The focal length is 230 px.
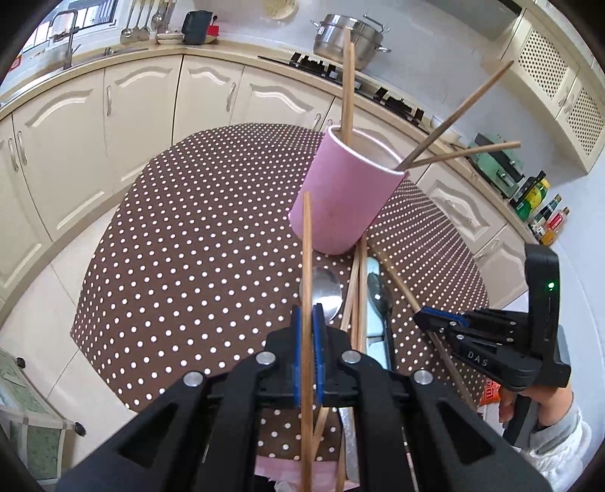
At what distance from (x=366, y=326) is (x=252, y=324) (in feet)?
0.327

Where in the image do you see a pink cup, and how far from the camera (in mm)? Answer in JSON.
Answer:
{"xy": [346, 193], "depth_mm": 188}

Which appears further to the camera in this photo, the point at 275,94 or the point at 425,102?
the point at 425,102

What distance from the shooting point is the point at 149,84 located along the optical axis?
2.187ft

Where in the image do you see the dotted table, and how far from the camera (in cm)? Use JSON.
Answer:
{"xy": [196, 235], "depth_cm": 19.9}

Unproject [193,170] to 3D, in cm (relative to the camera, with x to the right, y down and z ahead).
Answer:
(-13.7, -10.3, 25.2)

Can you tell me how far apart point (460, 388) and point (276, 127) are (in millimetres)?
519

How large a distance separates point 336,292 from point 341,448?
13.6 cm

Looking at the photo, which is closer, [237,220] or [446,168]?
[237,220]

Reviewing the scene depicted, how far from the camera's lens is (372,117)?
0.673 m

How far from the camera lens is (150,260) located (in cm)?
16.5

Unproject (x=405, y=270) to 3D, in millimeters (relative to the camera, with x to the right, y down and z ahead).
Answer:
(129, 21, 276)

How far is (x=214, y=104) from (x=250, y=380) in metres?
1.127

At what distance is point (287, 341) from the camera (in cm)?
9.5

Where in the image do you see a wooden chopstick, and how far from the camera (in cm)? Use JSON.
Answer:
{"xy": [307, 246], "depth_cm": 15.7}

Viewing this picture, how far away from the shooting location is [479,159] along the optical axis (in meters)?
0.714

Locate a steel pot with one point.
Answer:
(331,39)

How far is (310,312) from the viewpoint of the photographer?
128 millimetres

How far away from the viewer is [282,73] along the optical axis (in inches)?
26.42

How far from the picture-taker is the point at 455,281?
0.307 meters

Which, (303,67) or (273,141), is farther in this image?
(303,67)
